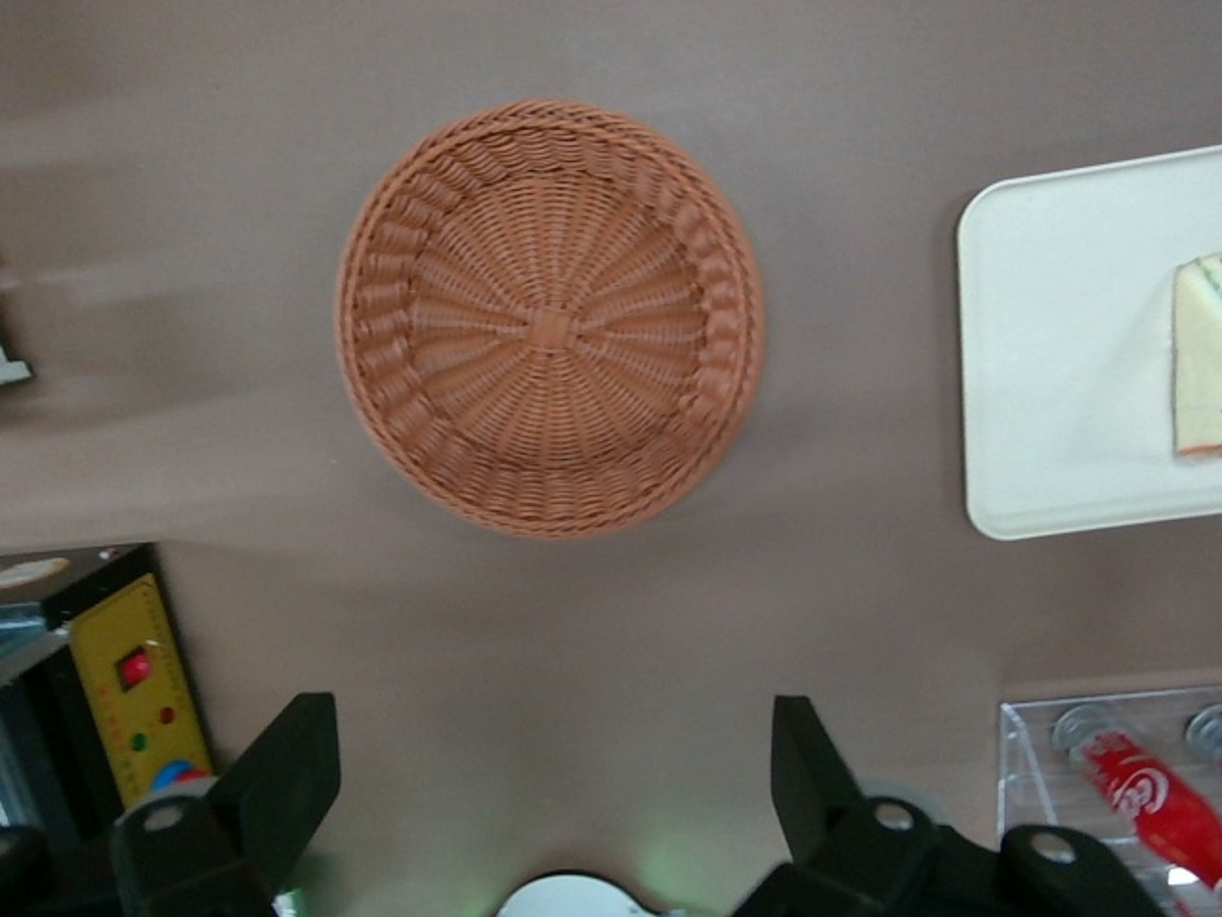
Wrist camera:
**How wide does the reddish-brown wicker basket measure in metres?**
0.288 m

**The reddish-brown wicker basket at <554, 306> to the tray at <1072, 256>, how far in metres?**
0.372 m

